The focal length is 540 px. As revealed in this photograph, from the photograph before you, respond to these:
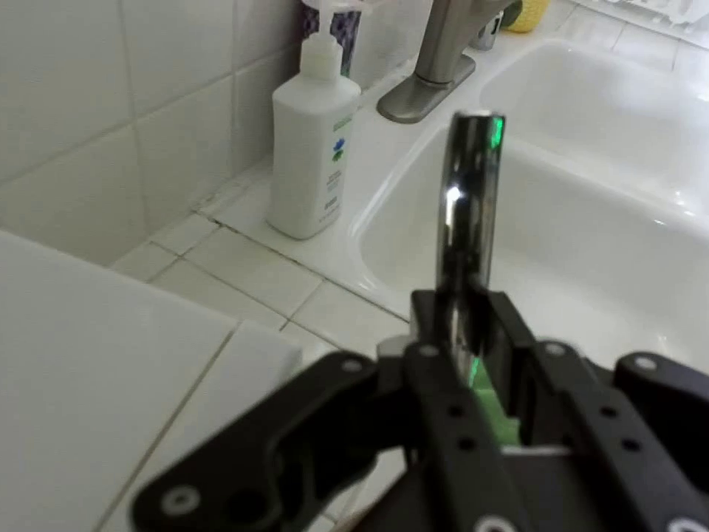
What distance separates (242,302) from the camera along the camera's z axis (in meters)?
0.441

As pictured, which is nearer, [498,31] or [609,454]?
[609,454]

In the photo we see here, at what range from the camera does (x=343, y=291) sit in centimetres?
46.6

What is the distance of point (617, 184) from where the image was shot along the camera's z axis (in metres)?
0.743

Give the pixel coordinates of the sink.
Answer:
(591, 243)

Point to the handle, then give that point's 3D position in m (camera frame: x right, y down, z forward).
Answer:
[469, 200], at (0.036, -0.020, 0.168)

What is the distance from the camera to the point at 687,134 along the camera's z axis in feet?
3.138

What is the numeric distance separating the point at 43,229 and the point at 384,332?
256 mm

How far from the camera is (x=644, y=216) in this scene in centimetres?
71.4

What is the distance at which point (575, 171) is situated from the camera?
0.750 meters

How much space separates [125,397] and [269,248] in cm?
34.6

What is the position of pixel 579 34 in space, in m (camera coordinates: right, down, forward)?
(0.443, -0.456, 1.060)

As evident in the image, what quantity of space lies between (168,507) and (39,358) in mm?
94

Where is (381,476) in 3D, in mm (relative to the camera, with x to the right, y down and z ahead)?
(18, 139, 355)

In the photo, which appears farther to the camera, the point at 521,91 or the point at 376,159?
the point at 521,91

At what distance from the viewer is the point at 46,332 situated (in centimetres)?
15.9

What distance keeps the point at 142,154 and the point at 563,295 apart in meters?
0.612

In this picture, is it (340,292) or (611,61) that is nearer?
(340,292)

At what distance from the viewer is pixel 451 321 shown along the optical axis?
16.9 cm
